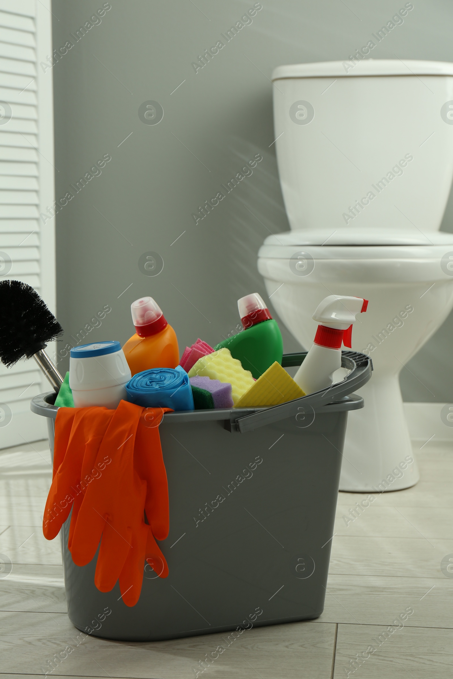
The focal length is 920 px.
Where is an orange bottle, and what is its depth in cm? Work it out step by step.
Pixel: (151, 339)
Opposite edges: (145, 297), (154, 367)
Apparent span = √((154 − 145)² + (367 − 297)²) = 71 px
True span ≈ 8.6 cm
Depth = focal length × true span ÷ apparent span = 920 × 8.6 ÷ 71 = 111.4 cm
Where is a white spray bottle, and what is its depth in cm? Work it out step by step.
Pixel: (329, 341)
Opposite edges: (306, 393), (348, 297)
Apparent span = √((348 − 306)² + (393 − 297)²) = 105 px
True span ≈ 12.3 cm
Depth = focal length × true span ÷ apparent span = 920 × 12.3 ÷ 105 = 107.8 cm
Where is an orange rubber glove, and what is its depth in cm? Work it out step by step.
Pixel: (118, 511)
Opposite edges: (110, 590), (122, 401)
Apparent span = √((122 − 110)² + (590 − 401)²) = 189 px
True span ≈ 20.0 cm
Depth = focal length × true span ÷ apparent span = 920 × 20.0 ÷ 189 = 97.4 cm
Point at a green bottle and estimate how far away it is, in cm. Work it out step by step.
Pixel: (255, 337)
Opposite edges: (252, 293), (257, 378)
Apparent span = √((257 − 252)² + (378 − 293)²) = 85 px
True span ≈ 10.8 cm
Depth = focal length × true span ÷ apparent span = 920 × 10.8 ÷ 85 = 116.9 cm
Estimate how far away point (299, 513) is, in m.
1.060
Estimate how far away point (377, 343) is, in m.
1.460
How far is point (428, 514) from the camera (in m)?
1.407
